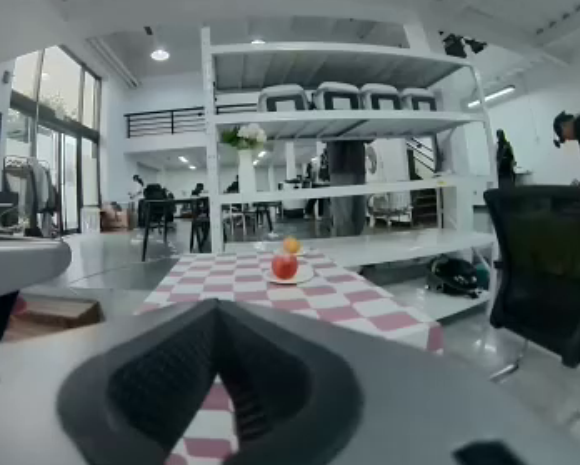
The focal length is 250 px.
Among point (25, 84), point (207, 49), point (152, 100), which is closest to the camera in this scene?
point (207, 49)

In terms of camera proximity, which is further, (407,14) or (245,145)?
(407,14)

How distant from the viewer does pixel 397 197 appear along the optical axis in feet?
15.746

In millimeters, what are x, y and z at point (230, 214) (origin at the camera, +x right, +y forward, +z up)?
(-1168, 4922, 348)

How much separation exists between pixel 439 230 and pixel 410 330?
6.692 ft

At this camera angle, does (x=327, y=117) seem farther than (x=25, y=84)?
No

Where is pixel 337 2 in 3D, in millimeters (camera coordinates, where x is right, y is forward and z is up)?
(556, 1726, 2000)

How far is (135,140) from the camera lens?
5.326 metres

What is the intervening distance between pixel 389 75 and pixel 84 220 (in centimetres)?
585.0

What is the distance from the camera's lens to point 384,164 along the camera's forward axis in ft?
15.919

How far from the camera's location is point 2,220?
196.4 cm

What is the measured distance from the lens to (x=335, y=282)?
744 mm

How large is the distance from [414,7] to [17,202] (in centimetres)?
555.6

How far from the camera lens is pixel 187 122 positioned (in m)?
5.600

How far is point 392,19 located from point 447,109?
1.053 metres

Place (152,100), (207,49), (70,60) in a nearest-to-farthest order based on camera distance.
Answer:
(207,49) → (70,60) → (152,100)

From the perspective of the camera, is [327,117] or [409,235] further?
[409,235]

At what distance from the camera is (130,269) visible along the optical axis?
2407 millimetres

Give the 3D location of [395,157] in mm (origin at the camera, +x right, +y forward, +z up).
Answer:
(2026, 4591, 1324)

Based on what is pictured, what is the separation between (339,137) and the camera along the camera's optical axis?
1956 mm

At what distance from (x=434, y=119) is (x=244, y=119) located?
1.237 metres

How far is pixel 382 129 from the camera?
179.8cm

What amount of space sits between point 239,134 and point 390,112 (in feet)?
3.035
